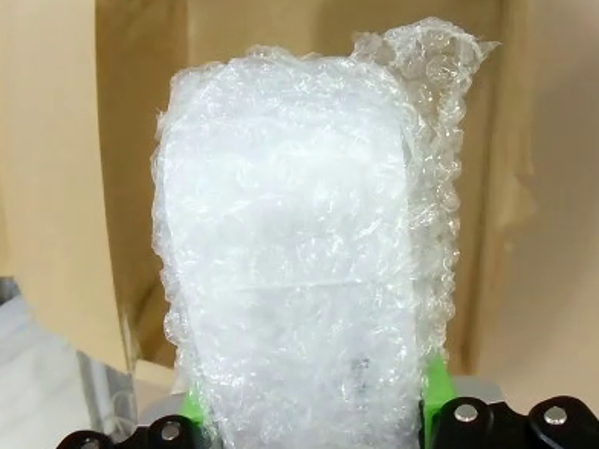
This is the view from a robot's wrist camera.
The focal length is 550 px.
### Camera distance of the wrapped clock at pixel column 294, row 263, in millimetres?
102 mm

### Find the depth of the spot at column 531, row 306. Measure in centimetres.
30.5 cm

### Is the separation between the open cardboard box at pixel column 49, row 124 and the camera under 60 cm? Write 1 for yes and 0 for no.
1

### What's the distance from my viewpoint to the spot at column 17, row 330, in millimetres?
1488 mm

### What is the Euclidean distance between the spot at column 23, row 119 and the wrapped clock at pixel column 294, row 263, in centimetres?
27.5 cm

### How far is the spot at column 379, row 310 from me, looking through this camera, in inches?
4.1 in

